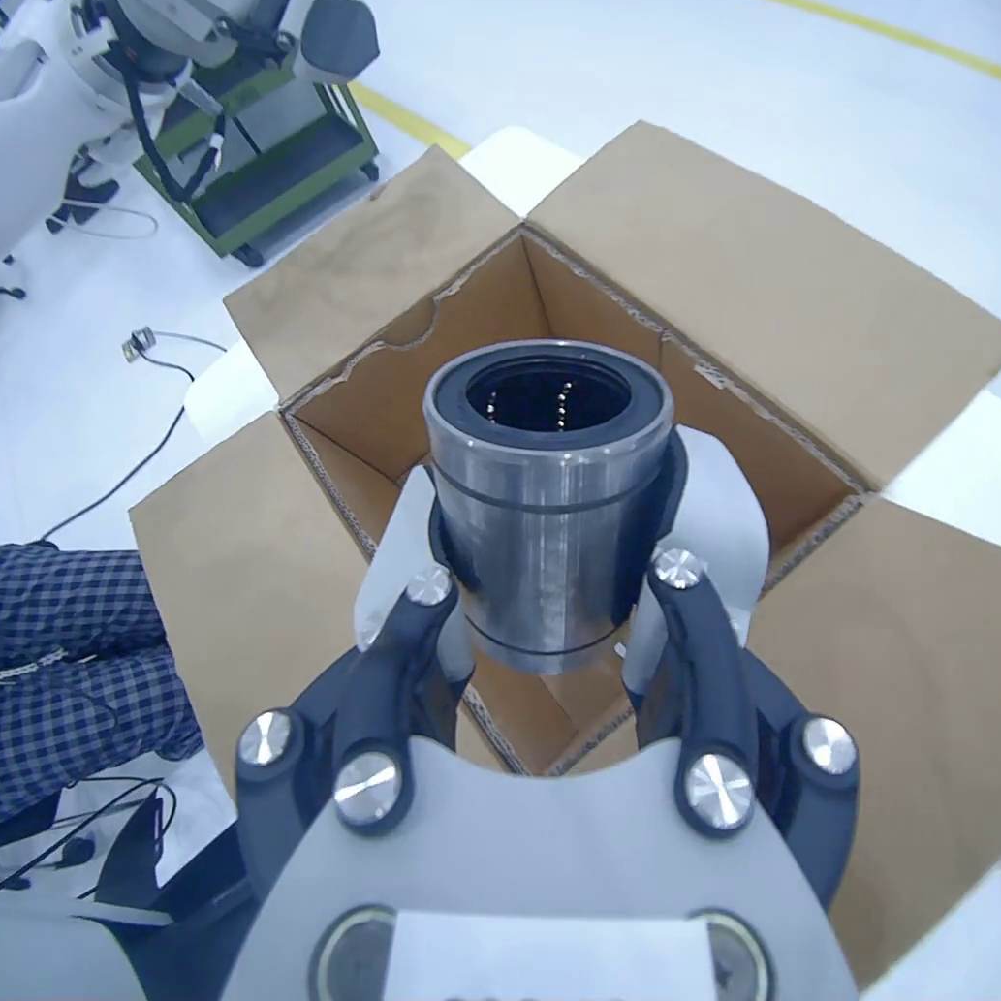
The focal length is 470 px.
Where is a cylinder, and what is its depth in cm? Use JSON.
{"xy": [516, 484], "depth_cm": 8.5}
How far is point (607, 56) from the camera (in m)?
1.866
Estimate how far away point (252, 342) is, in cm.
34.7
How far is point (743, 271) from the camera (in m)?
0.282
